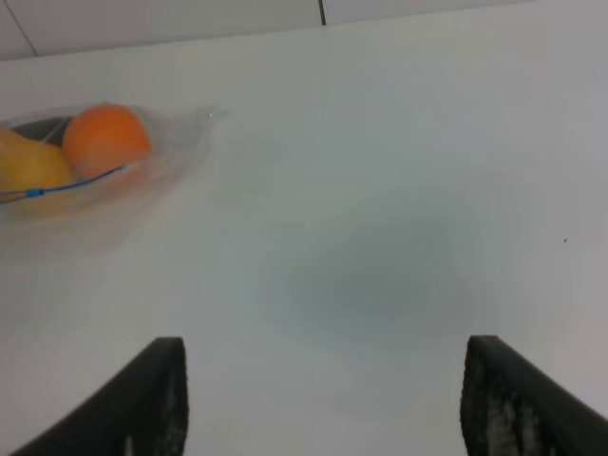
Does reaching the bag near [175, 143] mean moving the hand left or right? Left, I think.
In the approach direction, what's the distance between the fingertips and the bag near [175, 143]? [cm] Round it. The bag near [175, 143]: 41 cm.
